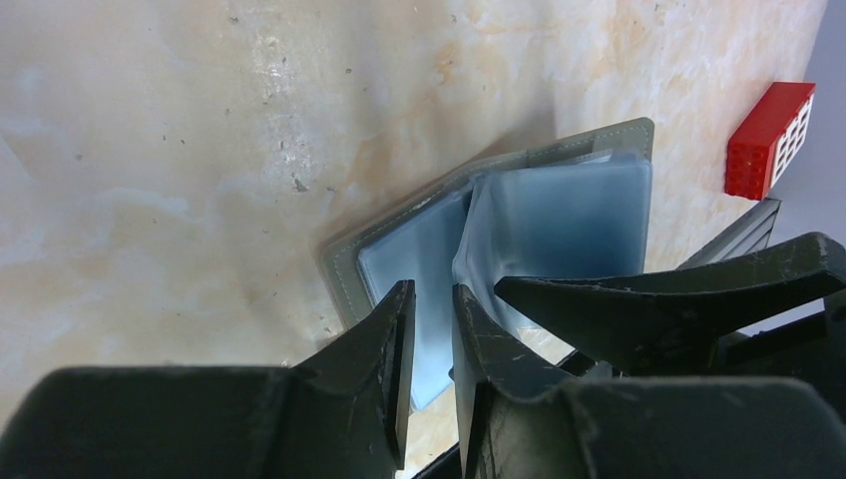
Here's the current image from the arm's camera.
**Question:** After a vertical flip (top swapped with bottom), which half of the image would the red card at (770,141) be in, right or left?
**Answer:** right

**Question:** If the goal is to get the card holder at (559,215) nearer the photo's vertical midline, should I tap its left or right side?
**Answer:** right

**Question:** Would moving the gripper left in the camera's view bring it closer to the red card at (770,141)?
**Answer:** no

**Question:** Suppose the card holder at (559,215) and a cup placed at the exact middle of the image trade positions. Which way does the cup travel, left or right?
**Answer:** right

